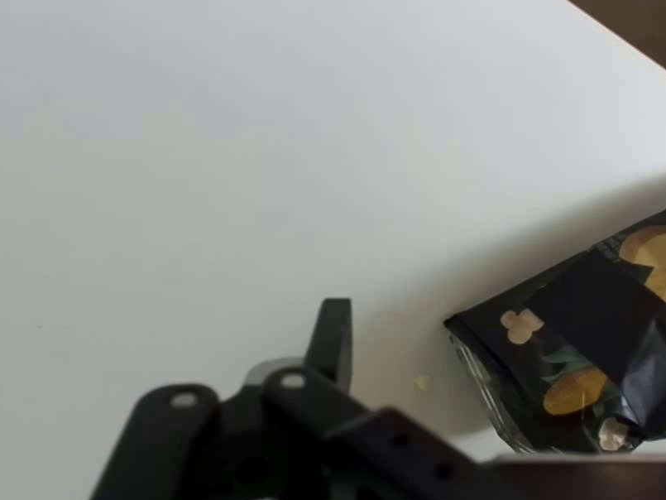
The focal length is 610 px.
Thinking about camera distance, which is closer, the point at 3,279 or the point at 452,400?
the point at 3,279

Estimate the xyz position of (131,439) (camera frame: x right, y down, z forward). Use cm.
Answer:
(-3.2, 3.0, 10.1)

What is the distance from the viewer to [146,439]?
10.0cm

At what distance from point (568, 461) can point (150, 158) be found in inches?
8.47

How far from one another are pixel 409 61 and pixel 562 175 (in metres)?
0.095

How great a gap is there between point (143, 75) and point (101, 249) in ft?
0.242

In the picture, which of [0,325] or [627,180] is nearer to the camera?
[0,325]

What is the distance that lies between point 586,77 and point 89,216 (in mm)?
236

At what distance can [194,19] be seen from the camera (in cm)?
25.5

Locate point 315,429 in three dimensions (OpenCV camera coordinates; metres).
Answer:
(-0.003, 0.029, 0.098)

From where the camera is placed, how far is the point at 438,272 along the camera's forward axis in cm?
29.1

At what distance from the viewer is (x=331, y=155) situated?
0.897 ft

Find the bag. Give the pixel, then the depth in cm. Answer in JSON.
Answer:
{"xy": [568, 401], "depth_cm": 24.7}

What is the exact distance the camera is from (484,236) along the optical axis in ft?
0.958

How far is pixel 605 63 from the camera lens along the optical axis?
0.288 m

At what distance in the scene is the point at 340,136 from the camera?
0.272 meters

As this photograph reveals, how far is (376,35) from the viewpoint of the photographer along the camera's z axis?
10.53 inches

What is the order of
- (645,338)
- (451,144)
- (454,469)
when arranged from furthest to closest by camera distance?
(451,144)
(645,338)
(454,469)
